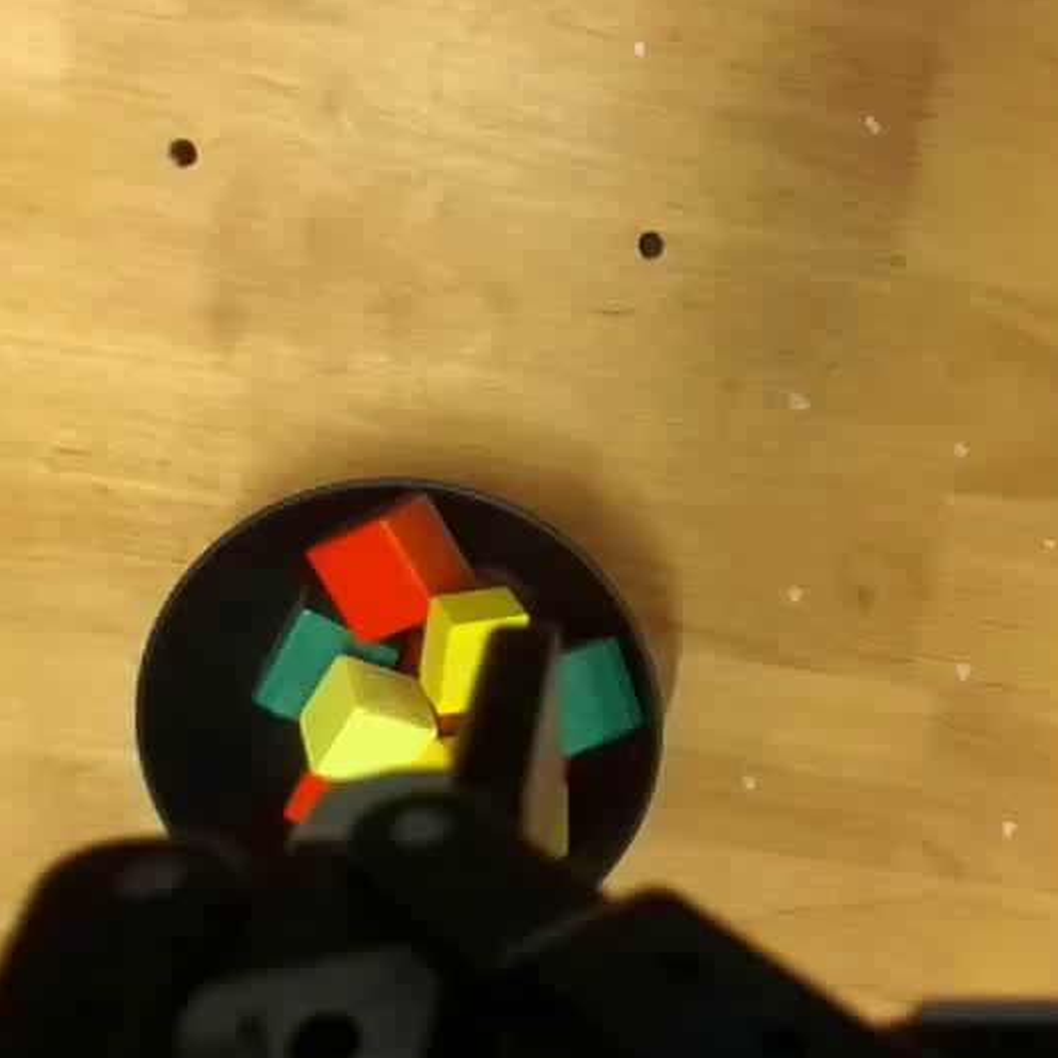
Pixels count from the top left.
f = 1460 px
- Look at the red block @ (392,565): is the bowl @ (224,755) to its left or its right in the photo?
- left
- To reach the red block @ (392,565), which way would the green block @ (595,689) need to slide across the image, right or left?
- left
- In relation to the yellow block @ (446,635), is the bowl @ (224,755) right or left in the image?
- left
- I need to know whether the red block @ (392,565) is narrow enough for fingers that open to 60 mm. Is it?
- yes
